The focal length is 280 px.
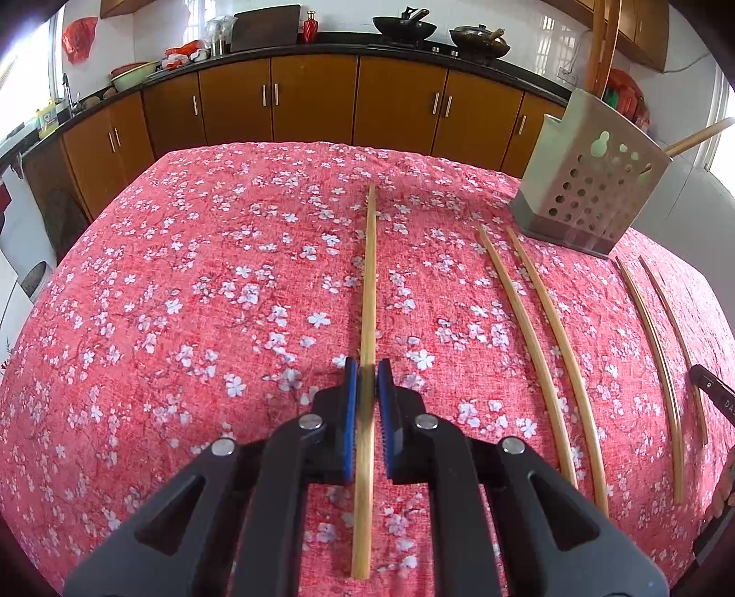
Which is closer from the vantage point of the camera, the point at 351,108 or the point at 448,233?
the point at 448,233

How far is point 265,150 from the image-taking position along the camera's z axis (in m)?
0.274

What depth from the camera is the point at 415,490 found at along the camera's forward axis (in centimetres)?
9.6

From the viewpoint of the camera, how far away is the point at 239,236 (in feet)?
0.595

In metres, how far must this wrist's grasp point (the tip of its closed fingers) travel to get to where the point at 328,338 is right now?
0.026

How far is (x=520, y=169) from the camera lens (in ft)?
3.906

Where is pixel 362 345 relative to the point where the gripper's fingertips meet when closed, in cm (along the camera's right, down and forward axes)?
(-0.2, -1.3, 0.4)

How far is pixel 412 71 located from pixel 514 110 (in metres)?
0.502

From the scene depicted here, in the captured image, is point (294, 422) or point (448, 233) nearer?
point (294, 422)

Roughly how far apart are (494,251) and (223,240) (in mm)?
194

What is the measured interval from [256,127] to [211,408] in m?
1.367

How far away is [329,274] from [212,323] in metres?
0.074

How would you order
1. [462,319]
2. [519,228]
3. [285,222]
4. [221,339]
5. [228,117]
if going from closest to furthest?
[221,339]
[462,319]
[285,222]
[519,228]
[228,117]

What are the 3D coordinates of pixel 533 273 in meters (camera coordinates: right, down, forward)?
(0.122, -0.019, 0.181)

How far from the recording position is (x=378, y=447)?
10.8 centimetres

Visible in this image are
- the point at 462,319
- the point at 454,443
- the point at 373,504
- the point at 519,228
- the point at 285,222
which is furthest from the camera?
the point at 519,228

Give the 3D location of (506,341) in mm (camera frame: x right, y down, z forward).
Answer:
(80, 24, 147)

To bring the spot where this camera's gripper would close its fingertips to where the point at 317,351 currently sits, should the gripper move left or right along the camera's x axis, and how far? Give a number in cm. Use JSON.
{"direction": "left", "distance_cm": 2.4}

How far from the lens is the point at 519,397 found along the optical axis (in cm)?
12.5

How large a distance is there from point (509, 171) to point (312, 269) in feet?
4.747

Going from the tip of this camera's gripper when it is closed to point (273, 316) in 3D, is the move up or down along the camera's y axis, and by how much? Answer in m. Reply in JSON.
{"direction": "up", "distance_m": 0.026}

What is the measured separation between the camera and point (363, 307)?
0.489 feet

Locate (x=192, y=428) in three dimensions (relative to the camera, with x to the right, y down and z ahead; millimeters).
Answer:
(-78, 58, 100)

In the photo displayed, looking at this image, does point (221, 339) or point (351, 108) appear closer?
point (221, 339)

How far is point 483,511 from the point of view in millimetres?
41

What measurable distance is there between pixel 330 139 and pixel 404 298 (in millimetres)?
1248

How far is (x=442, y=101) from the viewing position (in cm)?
97.3
